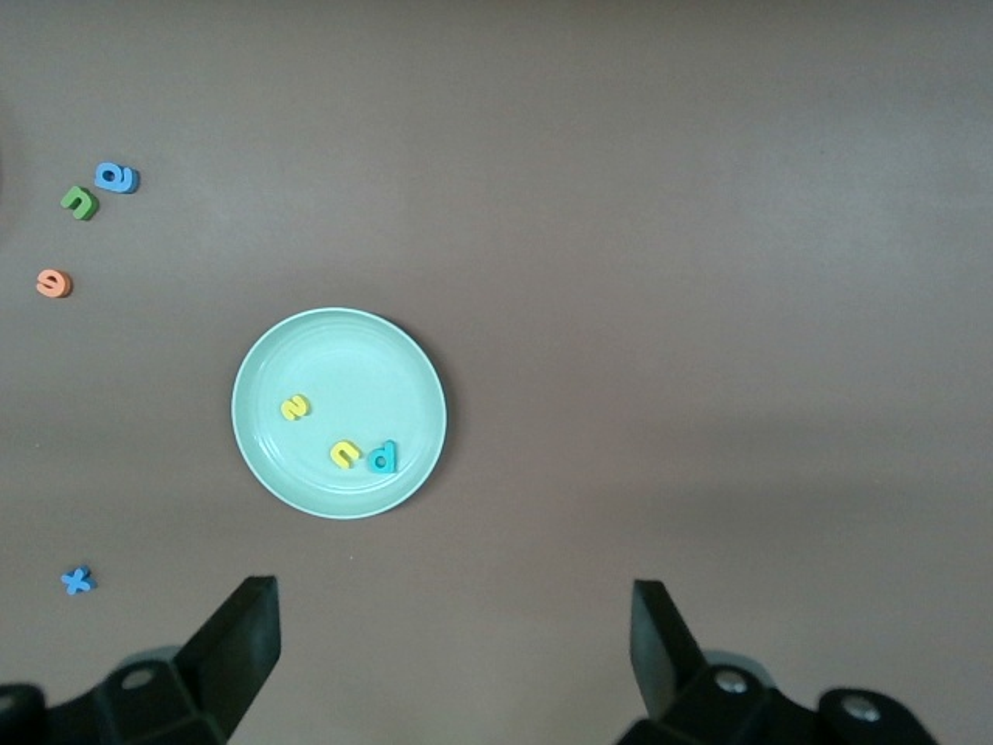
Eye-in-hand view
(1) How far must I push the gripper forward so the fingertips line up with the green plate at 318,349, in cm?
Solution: 40.8 cm
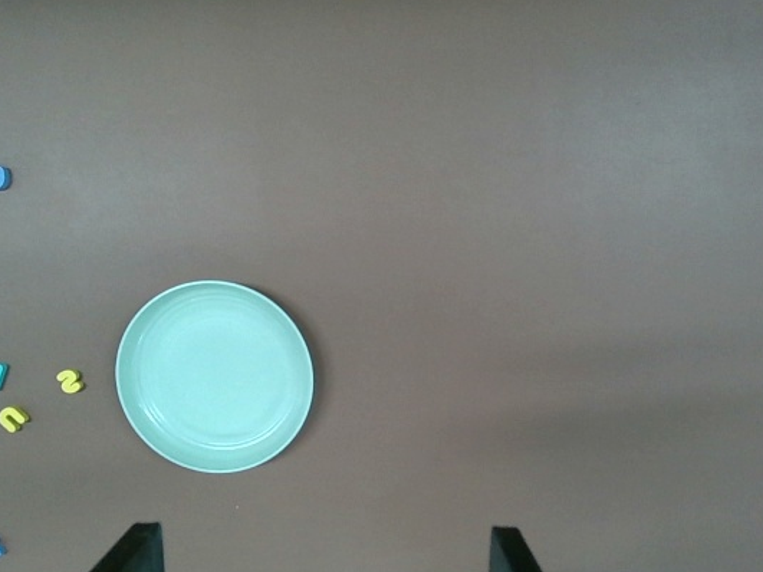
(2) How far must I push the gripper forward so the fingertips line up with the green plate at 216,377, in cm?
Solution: 41.6 cm
